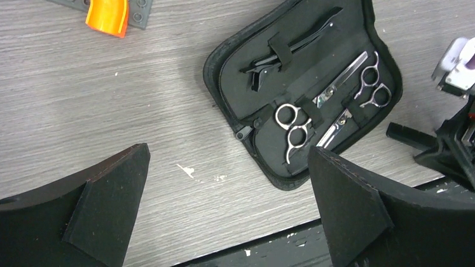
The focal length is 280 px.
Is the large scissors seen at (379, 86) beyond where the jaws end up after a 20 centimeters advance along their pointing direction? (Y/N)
N
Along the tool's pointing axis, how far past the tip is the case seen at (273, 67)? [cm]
13.7 centimeters forward.
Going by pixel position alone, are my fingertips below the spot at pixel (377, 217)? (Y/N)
N.
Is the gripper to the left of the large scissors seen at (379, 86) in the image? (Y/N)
Y
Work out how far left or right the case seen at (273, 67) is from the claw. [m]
Roughly 0.045 meters to the right.
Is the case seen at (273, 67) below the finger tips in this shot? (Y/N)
N.
